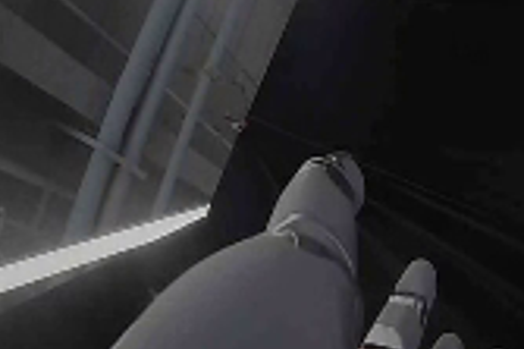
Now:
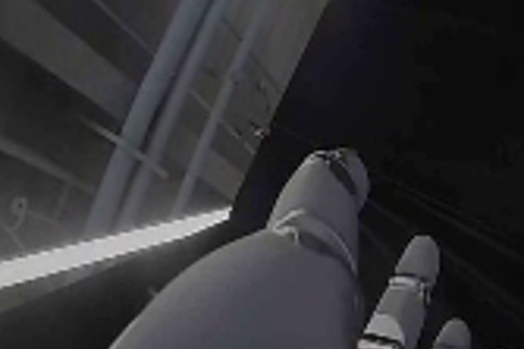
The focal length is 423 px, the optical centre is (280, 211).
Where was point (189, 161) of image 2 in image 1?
[168, 161]
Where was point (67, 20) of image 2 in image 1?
[40, 25]
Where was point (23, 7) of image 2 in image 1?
out of view
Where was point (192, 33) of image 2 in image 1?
[167, 31]
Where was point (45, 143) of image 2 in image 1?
[22, 150]
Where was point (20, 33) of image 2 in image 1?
out of view
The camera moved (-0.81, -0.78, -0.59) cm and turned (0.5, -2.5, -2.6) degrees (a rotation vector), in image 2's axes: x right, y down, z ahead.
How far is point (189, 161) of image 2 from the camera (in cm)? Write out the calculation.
Match in image 1: (168, 161)
Lens distortion: too large to triangulate
Estimated depth ≈ 272.9 cm
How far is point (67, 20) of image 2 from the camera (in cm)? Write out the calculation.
Match in image 1: (40, 25)
Lens distortion: too large to triangulate
Estimated depth ≈ 212.3 cm
